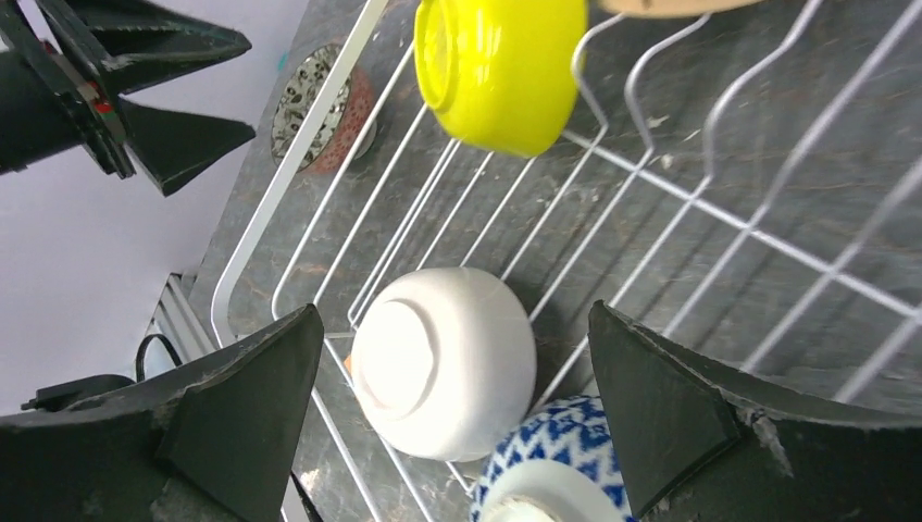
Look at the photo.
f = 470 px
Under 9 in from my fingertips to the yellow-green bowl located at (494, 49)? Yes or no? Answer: yes
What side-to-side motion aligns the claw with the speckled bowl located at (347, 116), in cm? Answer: About 8.5 cm to the left, I think.
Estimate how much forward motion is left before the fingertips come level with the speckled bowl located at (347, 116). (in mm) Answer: Approx. 236 mm.
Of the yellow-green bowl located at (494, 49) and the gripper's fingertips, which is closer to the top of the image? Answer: The yellow-green bowl located at (494, 49) is nearer the top of the image than the gripper's fingertips.
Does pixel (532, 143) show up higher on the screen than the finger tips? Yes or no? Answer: Yes.
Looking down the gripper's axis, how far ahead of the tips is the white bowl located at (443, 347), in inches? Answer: 1.1 in forward.
